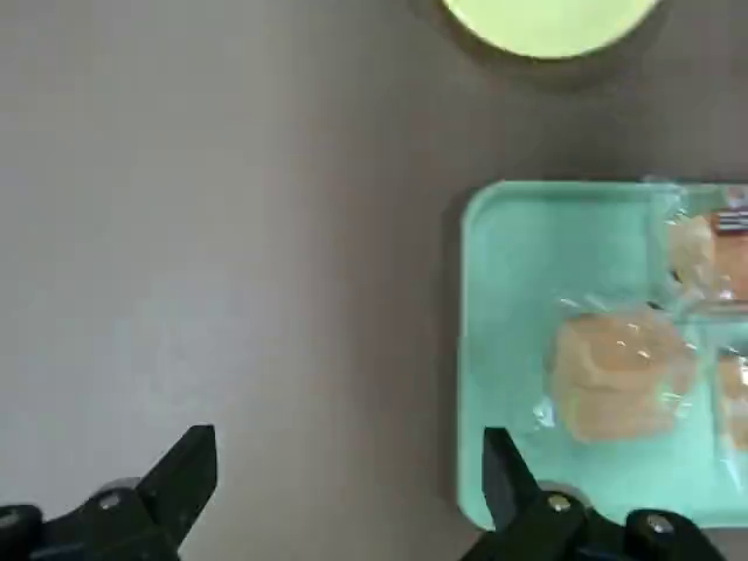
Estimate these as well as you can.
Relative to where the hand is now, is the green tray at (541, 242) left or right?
Right.

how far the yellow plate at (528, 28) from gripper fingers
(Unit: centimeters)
31.6 cm.

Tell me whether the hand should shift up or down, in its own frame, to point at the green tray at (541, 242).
Up.

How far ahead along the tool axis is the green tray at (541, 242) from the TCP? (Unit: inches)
7.7 in.

